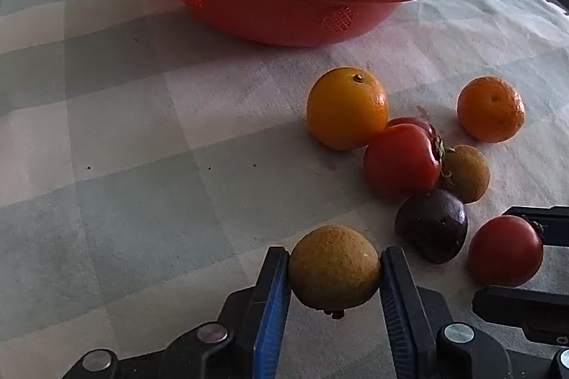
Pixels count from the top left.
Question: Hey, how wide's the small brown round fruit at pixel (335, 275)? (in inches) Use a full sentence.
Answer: Measured across, the small brown round fruit at pixel (335, 275) comes to 1.1 inches.

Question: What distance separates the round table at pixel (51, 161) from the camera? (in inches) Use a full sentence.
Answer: From where the picture was taken, the round table at pixel (51, 161) is about 5.4 inches away.

